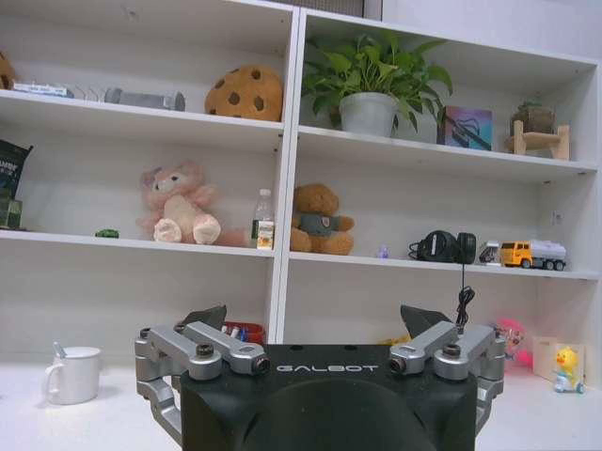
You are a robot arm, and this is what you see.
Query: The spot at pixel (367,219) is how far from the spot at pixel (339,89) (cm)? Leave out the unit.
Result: 45.8
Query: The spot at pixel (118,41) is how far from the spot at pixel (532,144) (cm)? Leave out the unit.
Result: 144.9
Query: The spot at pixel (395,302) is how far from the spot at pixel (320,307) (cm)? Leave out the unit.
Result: 27.7
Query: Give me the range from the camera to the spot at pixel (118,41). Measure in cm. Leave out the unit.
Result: 105.8
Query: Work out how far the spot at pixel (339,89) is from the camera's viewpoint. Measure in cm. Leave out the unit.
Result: 98.0
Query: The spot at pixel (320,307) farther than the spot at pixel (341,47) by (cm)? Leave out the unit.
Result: 16.1
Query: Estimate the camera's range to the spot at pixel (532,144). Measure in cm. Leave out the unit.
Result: 111.8
